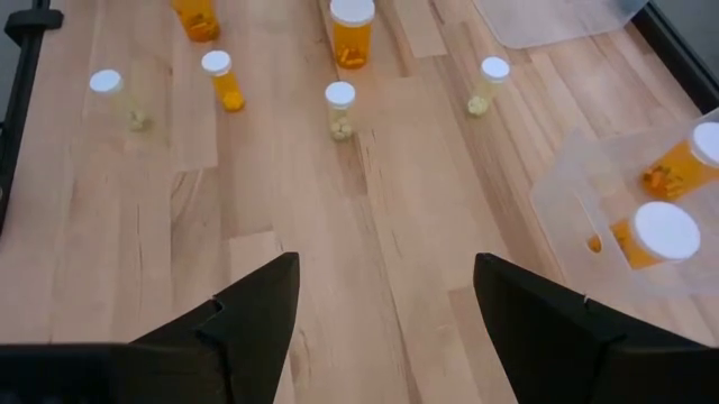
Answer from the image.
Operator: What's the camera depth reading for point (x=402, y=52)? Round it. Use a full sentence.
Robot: In this image, the depth of point (x=402, y=52) is roughly 43 cm.
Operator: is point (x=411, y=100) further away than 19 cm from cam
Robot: Yes.
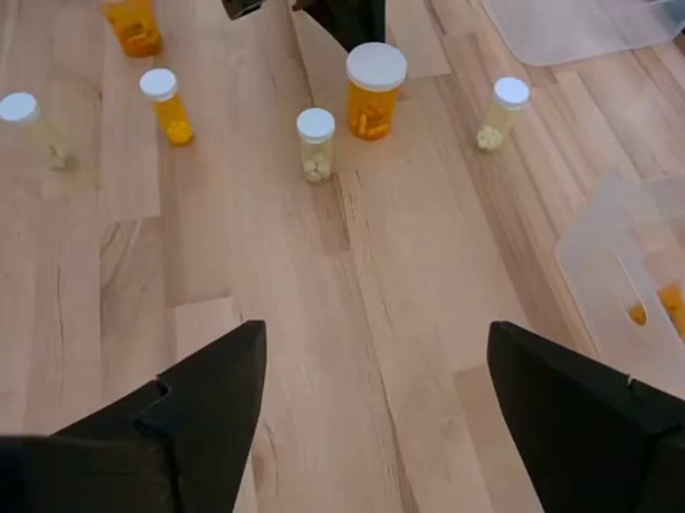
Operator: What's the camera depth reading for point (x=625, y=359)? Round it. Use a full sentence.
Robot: In this image, the depth of point (x=625, y=359) is roughly 30 cm.
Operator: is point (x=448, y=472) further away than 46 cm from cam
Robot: No.
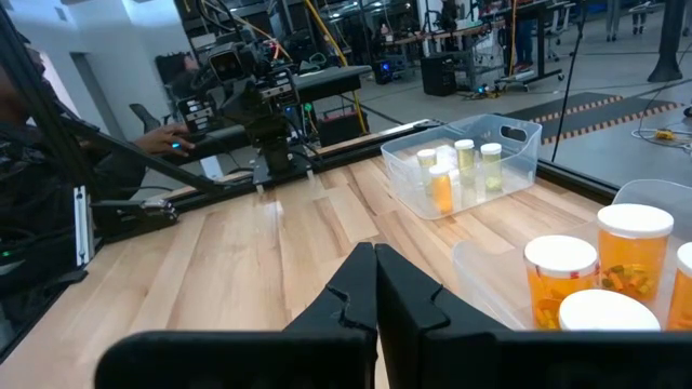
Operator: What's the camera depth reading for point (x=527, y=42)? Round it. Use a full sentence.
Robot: In this image, the depth of point (x=527, y=42) is roughly 417 cm.
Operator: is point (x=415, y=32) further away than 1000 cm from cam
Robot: No.
